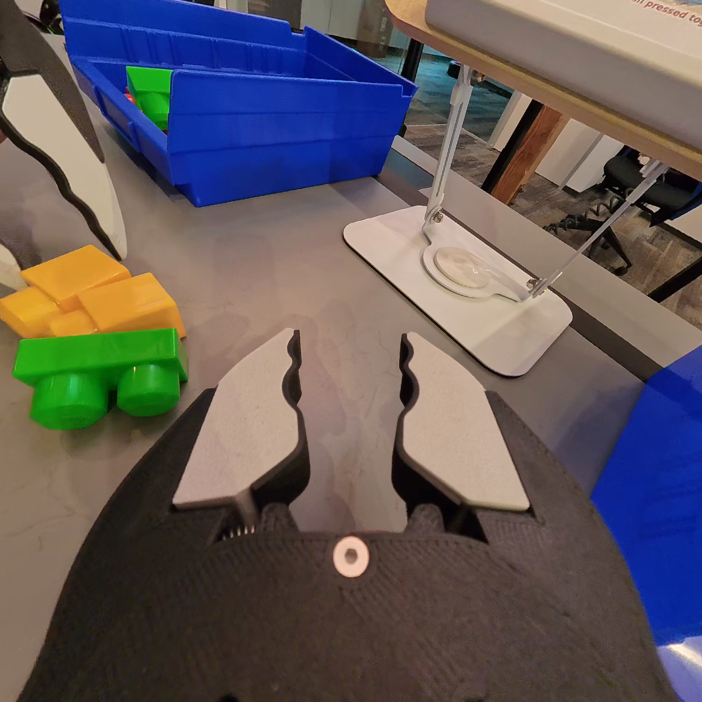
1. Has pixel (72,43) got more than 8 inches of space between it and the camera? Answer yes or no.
Yes
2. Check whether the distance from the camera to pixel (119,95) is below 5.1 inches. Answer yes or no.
No
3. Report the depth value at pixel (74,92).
6.4 inches
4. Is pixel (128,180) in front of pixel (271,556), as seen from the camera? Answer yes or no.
No
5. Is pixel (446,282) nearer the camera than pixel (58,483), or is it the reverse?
Pixel (58,483)
